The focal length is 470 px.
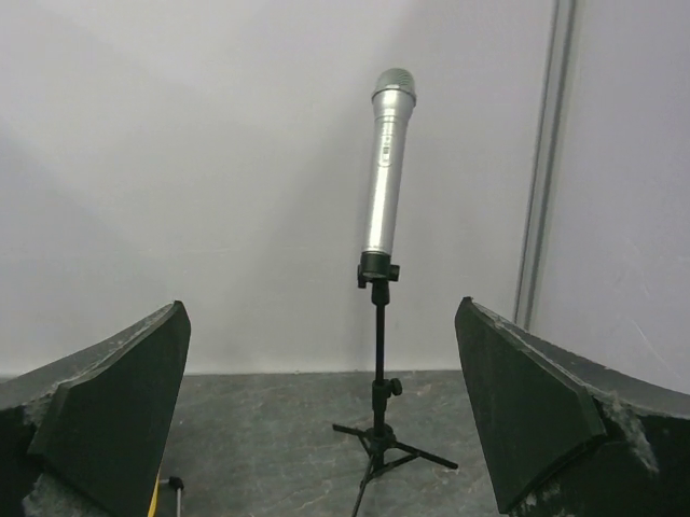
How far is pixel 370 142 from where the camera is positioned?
72.0 cm

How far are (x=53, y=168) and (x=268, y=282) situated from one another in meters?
0.398

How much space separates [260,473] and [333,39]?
621mm

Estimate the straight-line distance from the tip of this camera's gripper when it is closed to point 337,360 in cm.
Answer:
74.4

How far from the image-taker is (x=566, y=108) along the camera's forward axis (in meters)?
0.667

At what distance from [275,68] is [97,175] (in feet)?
1.111

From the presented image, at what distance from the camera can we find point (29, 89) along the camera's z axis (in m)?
0.689

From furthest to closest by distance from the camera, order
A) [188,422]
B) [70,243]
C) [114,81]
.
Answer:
1. [70,243]
2. [188,422]
3. [114,81]

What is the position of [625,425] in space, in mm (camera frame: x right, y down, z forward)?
(40, 24, 67)

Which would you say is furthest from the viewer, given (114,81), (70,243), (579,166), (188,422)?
(70,243)

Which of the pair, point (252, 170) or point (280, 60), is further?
point (252, 170)

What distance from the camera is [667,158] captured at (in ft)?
1.535

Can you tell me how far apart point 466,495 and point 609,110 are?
511 mm

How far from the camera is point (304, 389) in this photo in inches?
31.70

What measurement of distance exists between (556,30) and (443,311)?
0.463 m

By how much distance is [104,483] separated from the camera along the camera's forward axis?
90mm

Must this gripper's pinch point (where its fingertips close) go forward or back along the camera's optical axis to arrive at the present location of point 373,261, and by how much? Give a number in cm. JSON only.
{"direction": "forward", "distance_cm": 31.1}

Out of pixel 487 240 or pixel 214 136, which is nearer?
pixel 214 136

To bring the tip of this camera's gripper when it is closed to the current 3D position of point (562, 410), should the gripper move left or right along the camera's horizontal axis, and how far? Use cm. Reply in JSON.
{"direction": "right", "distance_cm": 4.6}

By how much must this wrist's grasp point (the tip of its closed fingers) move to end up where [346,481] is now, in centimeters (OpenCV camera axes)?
(0.9, 28.4, 47.6)

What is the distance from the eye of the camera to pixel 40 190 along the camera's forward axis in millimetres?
750

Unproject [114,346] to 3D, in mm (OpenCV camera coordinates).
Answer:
(-51, 20, 102)

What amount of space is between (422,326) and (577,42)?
19.50 inches

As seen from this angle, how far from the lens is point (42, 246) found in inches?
31.05

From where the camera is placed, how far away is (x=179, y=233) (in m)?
0.779

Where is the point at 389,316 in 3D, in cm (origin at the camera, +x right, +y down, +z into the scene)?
(7.9, 10.3, 83.7)

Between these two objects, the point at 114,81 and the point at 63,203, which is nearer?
the point at 114,81
